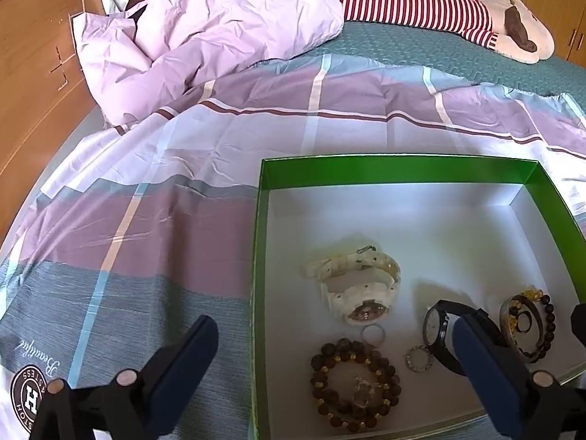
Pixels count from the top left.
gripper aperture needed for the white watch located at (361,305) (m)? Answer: 0.06
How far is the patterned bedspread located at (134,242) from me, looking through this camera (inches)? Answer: 10
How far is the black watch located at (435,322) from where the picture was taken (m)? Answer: 0.21
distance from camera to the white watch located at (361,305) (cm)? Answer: 20
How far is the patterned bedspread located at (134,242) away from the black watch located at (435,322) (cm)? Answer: 30
